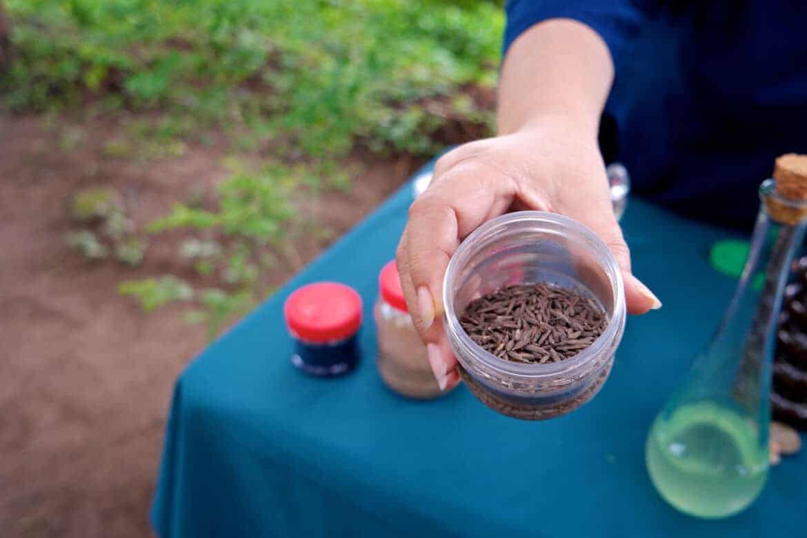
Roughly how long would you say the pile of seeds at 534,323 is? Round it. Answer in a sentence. It's about 0.06 meters long.
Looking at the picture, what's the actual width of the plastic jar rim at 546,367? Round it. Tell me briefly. About 0.07 meters, judging by the image.
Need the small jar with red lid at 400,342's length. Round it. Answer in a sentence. It comes to about 0.07 meters.
